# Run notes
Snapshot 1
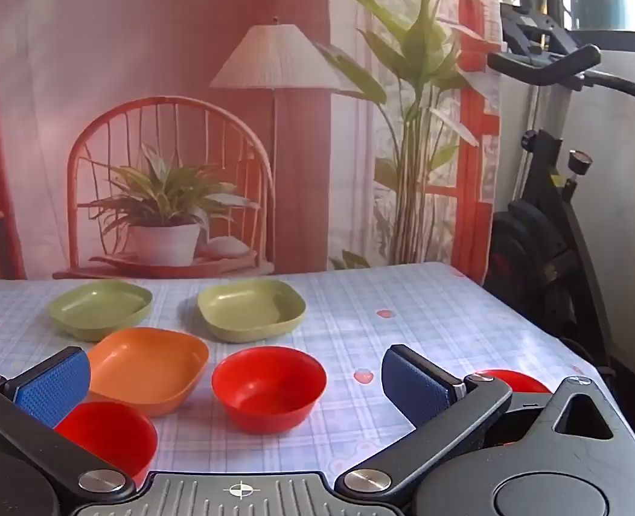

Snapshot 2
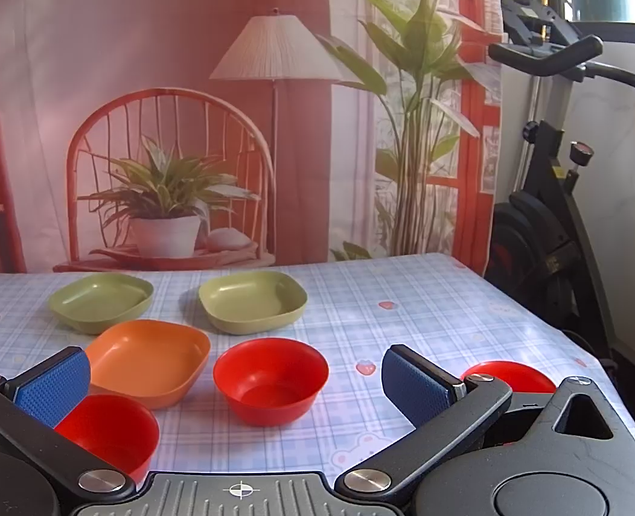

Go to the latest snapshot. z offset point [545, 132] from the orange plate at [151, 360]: 391mm
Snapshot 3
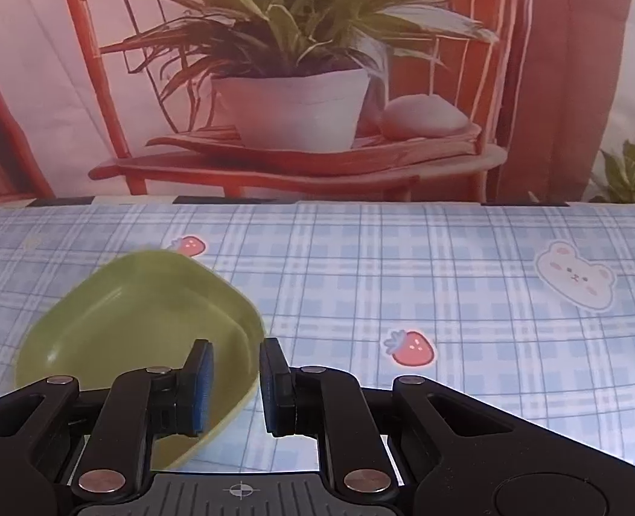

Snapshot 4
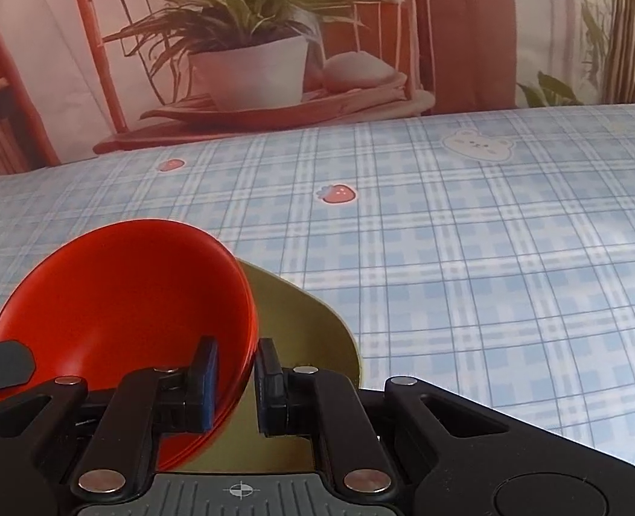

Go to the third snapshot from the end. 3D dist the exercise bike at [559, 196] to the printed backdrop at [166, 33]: 869mm
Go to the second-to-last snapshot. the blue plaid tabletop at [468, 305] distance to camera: 284mm
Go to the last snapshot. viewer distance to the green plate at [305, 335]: 212mm
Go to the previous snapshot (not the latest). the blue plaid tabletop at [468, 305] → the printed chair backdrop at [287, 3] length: 270mm
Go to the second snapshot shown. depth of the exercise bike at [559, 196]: 892mm
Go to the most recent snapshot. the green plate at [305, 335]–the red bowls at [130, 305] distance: 82mm
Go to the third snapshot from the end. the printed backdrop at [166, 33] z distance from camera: 712mm
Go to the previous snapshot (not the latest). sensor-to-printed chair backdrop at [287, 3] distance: 328mm
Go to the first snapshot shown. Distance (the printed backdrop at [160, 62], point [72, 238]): 402mm
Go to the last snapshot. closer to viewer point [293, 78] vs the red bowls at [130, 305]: the red bowls at [130, 305]
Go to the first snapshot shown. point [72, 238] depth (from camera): 827mm
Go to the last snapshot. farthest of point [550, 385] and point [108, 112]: point [108, 112]
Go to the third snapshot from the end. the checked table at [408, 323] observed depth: 635mm
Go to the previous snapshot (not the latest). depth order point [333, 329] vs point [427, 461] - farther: point [333, 329]
